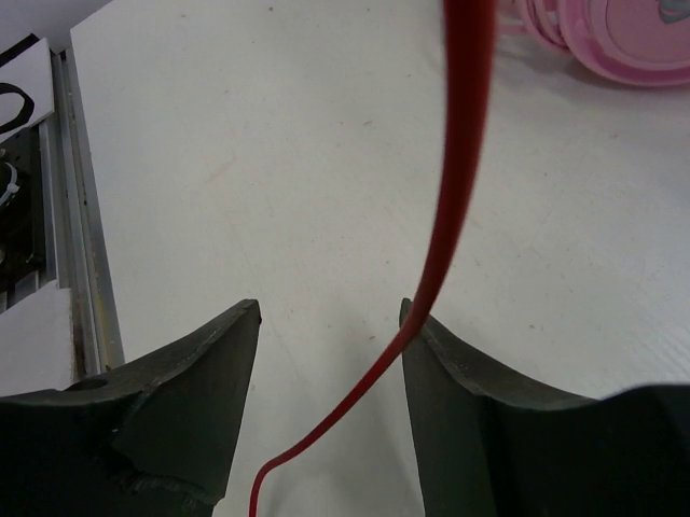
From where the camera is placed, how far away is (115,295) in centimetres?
28.0

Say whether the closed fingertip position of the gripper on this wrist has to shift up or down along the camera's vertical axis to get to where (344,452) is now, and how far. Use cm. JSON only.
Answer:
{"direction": "down", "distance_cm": 6.6}

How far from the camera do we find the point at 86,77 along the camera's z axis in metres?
0.455

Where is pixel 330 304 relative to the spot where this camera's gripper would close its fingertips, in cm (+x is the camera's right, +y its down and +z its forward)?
(-0.2, 0.4, 7.3)

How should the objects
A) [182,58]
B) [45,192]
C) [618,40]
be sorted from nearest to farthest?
[618,40], [45,192], [182,58]

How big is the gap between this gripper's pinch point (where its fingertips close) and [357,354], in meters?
0.062

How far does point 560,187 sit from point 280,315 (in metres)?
0.158

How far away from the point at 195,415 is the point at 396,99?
0.244m

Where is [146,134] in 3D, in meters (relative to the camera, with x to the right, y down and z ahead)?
(-0.171, -0.113, 0.361)

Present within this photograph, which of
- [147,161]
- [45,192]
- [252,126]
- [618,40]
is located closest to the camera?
[618,40]

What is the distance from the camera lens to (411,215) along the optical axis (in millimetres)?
231

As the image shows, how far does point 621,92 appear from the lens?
0.223 meters

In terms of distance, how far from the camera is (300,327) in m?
0.222

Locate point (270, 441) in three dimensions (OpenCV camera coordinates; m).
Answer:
(-0.036, 0.083, 0.199)

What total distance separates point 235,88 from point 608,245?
0.296 metres

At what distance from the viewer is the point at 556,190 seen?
0.210m

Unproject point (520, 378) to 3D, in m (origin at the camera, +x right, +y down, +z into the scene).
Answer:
(0.035, 0.023, 0.083)

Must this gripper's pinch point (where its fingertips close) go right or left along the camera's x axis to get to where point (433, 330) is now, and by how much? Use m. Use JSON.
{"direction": "right", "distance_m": 0.030}

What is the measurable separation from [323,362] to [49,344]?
0.657 ft

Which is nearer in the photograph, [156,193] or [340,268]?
[340,268]

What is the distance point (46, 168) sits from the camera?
15.39 inches

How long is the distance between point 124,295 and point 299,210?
0.130 meters

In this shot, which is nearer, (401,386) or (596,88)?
(401,386)

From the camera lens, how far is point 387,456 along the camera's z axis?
17.9 cm

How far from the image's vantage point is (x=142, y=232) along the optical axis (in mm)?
301

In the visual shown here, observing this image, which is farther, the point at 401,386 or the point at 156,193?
the point at 156,193

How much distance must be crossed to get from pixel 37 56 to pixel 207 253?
468mm
